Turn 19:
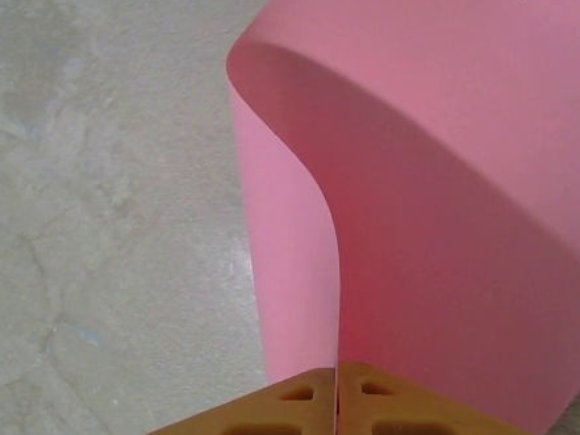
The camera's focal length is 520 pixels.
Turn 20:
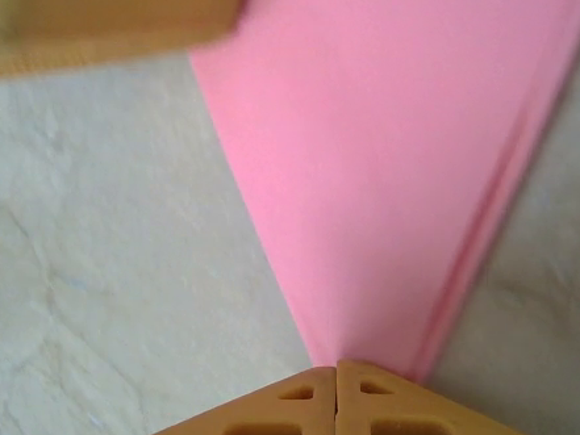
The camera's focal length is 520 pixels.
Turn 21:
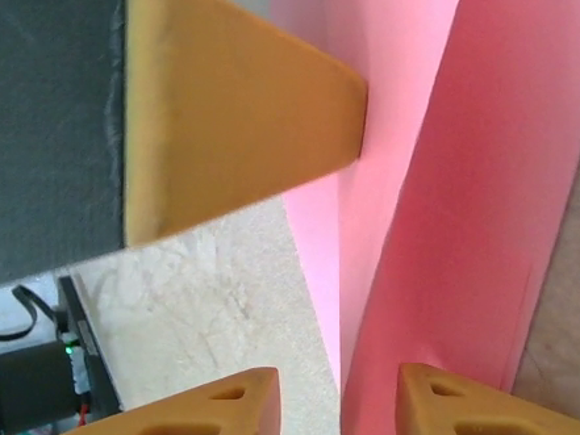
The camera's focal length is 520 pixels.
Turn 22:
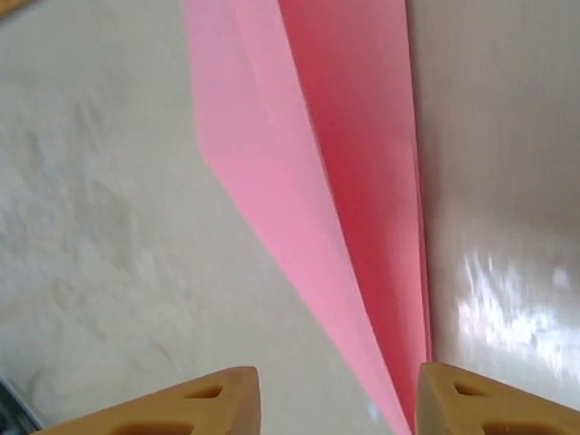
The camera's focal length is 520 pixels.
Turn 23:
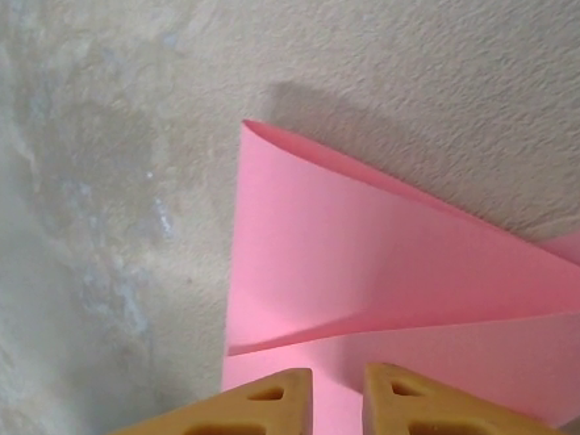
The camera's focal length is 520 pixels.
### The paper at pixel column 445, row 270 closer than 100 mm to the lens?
yes

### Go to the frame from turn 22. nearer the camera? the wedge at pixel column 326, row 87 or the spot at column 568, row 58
the spot at column 568, row 58

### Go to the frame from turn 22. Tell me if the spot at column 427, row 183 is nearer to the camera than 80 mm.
no

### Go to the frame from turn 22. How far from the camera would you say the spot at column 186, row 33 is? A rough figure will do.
192 mm

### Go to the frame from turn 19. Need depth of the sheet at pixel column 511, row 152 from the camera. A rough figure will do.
93 mm

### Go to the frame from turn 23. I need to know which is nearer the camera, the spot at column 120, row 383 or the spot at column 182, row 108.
the spot at column 182, row 108

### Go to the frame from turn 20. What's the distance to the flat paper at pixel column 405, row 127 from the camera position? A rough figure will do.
73 mm

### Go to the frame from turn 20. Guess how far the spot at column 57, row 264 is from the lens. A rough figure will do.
159 mm

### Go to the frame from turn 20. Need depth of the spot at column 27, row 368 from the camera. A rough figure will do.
196 mm

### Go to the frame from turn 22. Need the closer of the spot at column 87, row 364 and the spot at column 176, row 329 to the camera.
the spot at column 176, row 329

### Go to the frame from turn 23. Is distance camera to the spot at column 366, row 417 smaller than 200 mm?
yes

